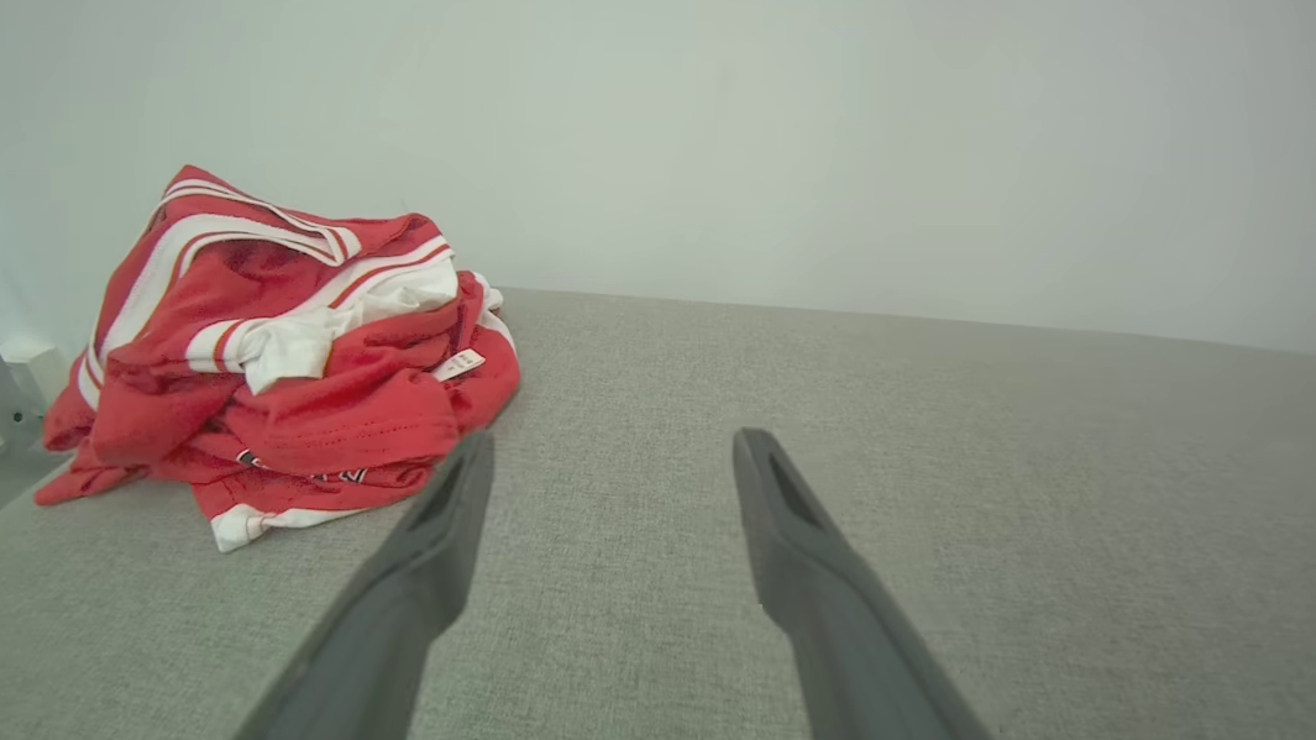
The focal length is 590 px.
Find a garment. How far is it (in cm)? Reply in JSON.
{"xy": [255, 389], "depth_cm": 24.3}
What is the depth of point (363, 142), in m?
0.580
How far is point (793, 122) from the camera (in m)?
0.522
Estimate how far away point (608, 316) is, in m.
0.418
